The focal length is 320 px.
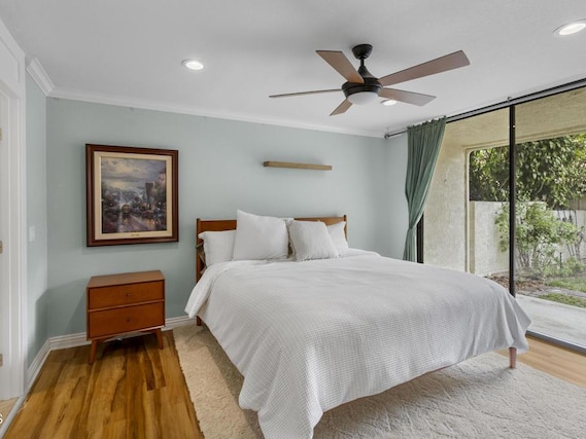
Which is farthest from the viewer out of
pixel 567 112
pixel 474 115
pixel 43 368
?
pixel 474 115

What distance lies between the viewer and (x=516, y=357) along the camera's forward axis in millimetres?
2673

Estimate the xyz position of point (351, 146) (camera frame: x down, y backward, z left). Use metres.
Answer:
(-1.06, -4.60, -0.85)

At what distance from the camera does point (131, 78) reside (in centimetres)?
273

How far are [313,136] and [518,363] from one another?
326 cm

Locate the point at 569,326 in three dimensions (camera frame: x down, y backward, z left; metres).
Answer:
(1.06, -3.17, -2.73)

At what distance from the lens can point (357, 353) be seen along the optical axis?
167cm

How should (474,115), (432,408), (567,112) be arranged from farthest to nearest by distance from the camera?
(474,115), (567,112), (432,408)

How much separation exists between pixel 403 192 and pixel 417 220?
53cm

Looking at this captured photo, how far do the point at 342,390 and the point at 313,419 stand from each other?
0.22 metres

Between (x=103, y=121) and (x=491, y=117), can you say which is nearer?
(x=103, y=121)

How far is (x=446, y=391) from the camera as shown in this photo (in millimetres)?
2261

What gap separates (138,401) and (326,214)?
302cm

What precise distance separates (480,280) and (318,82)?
2123mm

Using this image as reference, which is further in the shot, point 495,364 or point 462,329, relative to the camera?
point 495,364

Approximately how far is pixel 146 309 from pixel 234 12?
248 centimetres

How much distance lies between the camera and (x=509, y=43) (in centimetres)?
221

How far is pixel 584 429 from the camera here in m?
1.87

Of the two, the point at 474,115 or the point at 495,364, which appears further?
the point at 474,115

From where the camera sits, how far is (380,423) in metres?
1.92

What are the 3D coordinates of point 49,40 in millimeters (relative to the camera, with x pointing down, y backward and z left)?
(-1216, -2118, 1651)

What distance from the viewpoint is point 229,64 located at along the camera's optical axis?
2489 mm

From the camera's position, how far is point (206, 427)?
1881 mm
